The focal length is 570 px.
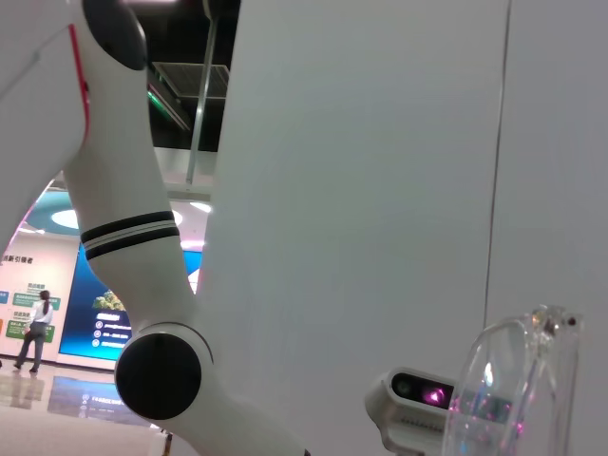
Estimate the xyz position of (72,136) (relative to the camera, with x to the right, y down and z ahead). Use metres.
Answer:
(-0.139, -0.055, 0.340)

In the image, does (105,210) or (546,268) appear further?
(546,268)

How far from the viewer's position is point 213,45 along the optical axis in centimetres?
312.5

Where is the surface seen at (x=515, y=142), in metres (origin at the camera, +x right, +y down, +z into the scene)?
(0.260, -0.111, 0.734)

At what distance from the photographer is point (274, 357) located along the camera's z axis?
0.733 m

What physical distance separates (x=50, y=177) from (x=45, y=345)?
5477 mm

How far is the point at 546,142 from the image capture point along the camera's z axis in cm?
72.9

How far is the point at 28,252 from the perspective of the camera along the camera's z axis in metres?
5.412

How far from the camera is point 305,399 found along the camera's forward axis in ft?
2.352

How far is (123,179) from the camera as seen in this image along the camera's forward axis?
0.403 metres

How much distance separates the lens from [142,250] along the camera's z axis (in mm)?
403

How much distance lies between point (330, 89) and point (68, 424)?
379.9cm

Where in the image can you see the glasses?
(518, 389)

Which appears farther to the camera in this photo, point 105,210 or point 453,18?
point 453,18

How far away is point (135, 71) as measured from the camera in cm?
40.7

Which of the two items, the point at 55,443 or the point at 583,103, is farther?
the point at 55,443

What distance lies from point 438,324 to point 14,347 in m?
5.435

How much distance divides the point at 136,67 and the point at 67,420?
4.102 metres
